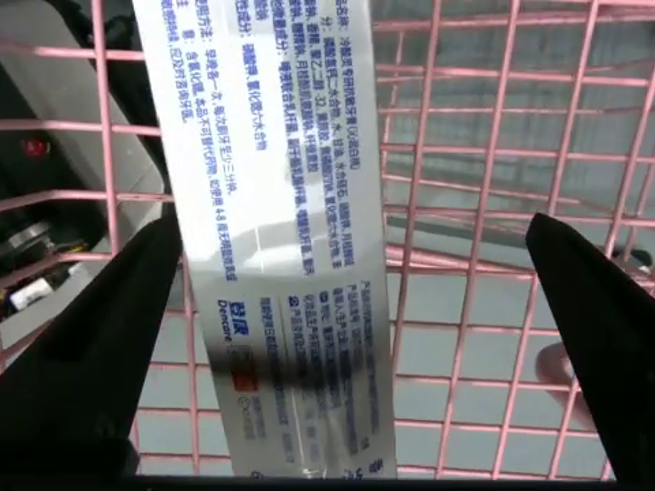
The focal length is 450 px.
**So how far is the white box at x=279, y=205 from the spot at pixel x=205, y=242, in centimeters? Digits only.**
1.6

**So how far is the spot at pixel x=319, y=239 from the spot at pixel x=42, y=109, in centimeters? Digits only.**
55.1

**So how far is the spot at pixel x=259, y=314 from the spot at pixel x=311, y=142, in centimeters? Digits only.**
3.6

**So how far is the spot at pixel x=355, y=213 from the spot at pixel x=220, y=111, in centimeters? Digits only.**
3.1

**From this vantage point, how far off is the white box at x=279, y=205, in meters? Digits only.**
0.085

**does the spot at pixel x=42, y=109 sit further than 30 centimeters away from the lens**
yes

